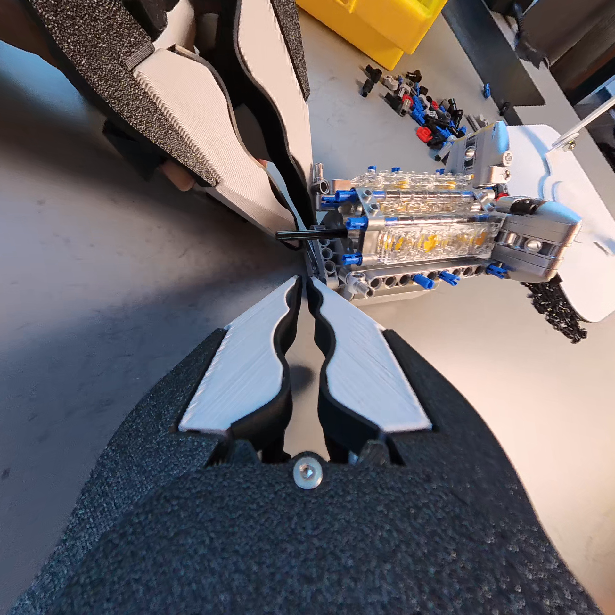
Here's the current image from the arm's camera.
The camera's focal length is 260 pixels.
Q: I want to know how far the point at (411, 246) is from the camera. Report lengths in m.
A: 0.121 m or so.
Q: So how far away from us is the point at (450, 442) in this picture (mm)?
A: 61 mm, roughly.
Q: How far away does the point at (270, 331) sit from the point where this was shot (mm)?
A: Roughly 95 mm.
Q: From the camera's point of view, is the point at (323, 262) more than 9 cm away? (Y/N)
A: Y
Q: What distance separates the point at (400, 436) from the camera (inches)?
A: That's 2.5 in.
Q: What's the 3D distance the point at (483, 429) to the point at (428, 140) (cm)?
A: The distance is about 27.0 cm.
